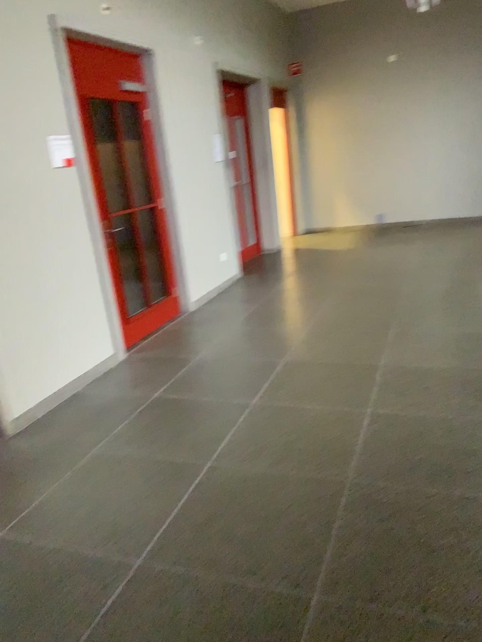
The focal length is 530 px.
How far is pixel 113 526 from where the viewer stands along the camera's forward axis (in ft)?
7.40

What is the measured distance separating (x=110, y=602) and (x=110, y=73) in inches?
156

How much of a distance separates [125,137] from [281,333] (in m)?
2.14

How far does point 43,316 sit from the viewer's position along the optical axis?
3506mm

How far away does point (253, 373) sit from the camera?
3717 mm

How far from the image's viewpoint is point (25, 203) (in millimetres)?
3365

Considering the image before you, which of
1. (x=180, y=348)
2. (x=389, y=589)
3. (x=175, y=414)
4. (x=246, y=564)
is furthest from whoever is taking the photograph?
(x=180, y=348)

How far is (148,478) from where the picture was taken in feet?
8.45

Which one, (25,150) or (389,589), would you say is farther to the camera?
(25,150)

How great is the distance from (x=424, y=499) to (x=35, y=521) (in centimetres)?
168

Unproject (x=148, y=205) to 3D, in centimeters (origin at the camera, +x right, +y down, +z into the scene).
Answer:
(-85, -101, 495)

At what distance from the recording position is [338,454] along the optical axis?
2.62 metres

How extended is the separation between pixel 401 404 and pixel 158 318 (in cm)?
257

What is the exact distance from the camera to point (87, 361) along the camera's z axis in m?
3.97

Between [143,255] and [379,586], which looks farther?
[143,255]

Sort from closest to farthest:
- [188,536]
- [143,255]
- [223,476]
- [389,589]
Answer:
[389,589]
[188,536]
[223,476]
[143,255]

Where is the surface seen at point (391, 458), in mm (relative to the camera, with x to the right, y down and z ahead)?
(720, 688, 2525)

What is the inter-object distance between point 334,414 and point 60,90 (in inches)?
111

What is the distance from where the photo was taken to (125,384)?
3.78 meters

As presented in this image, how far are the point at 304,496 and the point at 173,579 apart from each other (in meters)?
0.67

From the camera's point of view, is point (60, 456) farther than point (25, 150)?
No

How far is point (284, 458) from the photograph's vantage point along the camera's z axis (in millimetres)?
2631

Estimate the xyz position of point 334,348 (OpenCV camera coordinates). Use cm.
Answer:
(71, 26, 401)
